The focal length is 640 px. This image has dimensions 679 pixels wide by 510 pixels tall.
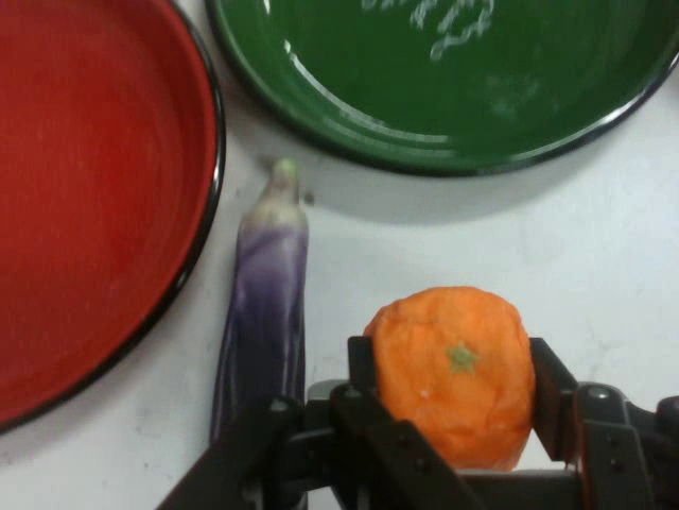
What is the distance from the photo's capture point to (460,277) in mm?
279

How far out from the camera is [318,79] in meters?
0.30

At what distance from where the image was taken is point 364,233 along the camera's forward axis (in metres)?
0.29

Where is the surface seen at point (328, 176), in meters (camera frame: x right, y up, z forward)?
(-0.005, 0.036, 0.295)

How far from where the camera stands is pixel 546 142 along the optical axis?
25.9cm

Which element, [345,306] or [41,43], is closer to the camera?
[345,306]

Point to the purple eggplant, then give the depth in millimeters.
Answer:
(266,308), 250 millimeters

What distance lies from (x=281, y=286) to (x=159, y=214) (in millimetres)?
74

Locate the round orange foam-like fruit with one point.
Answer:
(453, 371)

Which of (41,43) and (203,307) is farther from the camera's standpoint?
(41,43)

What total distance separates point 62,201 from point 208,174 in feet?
0.27

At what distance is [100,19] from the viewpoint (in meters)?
0.30

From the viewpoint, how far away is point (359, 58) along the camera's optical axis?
12.00 inches

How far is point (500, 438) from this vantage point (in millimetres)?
154

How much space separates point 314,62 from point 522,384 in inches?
7.82

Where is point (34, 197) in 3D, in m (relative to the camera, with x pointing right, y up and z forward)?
(-0.140, 0.026, 0.297)

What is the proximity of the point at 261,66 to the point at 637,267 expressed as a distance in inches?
7.15

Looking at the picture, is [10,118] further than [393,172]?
Yes

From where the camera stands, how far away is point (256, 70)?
0.27 meters
